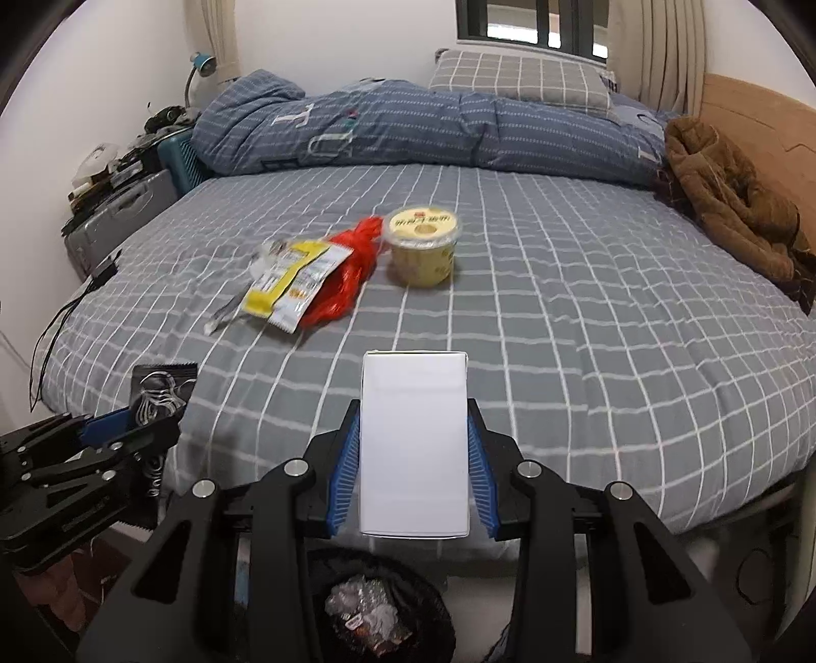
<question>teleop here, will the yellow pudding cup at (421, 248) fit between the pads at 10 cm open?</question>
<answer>Yes.</answer>
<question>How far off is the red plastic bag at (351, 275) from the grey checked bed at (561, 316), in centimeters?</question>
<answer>23 cm.</answer>
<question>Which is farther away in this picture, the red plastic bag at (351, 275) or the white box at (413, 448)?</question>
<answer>The red plastic bag.</answer>
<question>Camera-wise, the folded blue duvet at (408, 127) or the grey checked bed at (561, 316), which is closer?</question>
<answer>The grey checked bed.</answer>
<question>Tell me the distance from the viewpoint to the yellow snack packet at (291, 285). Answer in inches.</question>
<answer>12 in.</answer>
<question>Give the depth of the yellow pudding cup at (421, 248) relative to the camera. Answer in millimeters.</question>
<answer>305 mm.</answer>
